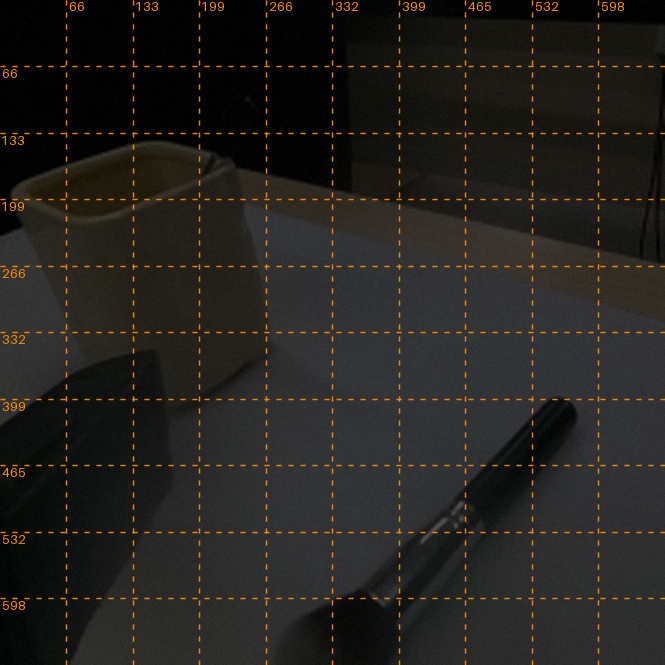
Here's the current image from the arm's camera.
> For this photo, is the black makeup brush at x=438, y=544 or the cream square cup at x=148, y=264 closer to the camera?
That's the black makeup brush.
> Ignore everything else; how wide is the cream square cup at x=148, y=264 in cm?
Around 9.5 cm across.
